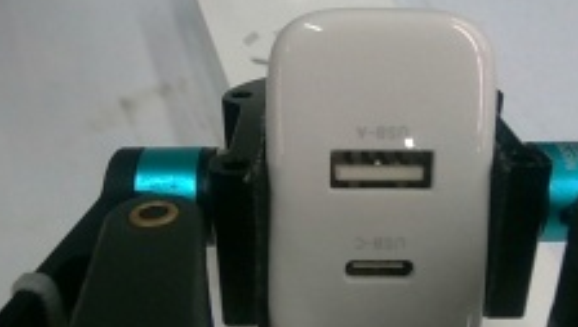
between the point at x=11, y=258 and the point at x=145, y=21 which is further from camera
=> The point at x=145, y=21.
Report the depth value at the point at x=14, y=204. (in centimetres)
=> 22.6 centimeters.
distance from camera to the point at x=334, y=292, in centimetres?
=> 9.0 centimeters.
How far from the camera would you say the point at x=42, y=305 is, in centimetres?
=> 7.1 centimeters.
